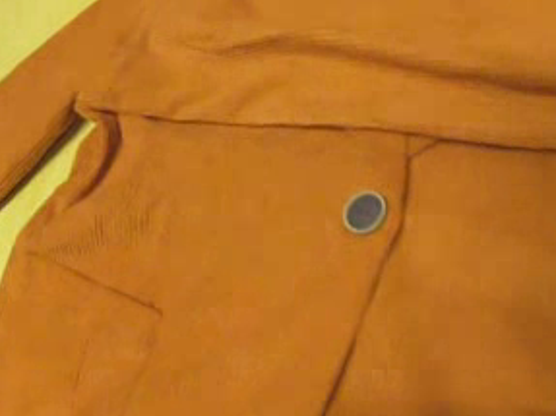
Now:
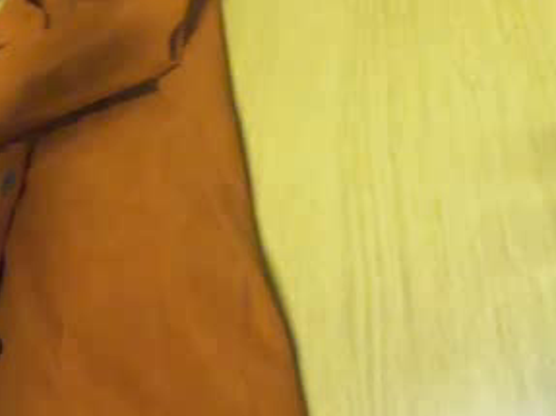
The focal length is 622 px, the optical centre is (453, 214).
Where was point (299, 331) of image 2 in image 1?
out of view
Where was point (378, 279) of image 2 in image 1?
out of view
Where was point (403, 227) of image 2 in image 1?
out of view
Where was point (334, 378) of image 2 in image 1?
out of view
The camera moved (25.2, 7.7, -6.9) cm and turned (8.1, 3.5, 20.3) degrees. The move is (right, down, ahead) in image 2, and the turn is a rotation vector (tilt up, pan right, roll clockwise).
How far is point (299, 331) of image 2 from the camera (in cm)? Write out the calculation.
Match in image 1: out of view, so can't triangulate
Estimated depth ≈ 24.0 cm
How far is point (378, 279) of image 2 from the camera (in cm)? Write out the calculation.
Match in image 1: out of view, so can't triangulate
Estimated depth ≈ 24.1 cm
